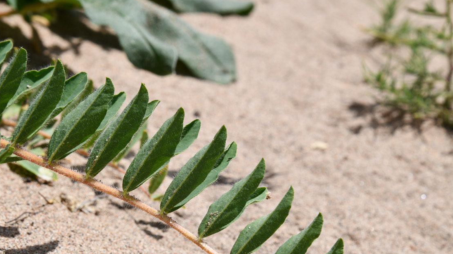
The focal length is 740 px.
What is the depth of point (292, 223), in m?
0.24
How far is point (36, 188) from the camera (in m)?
0.22
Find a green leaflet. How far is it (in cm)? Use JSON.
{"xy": [117, 133], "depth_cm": 17.3}
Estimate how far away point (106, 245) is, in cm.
20.3
